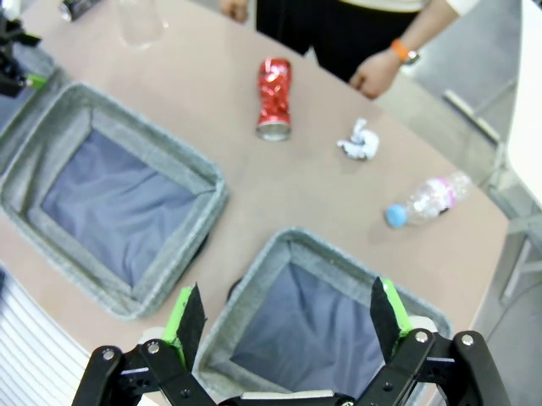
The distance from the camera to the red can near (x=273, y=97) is 0.434m.
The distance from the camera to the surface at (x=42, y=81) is 0.355m.
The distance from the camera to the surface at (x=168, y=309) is 0.395m.
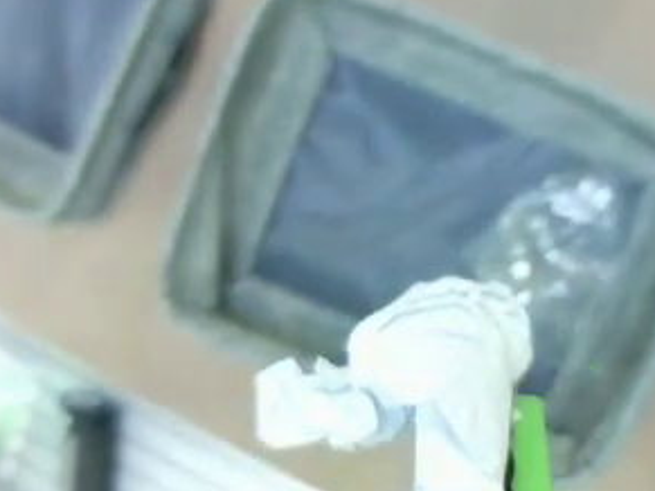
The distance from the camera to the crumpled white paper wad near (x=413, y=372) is 0.126m.
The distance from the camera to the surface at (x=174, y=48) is 0.526m.
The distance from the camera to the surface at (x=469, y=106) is 0.505m.
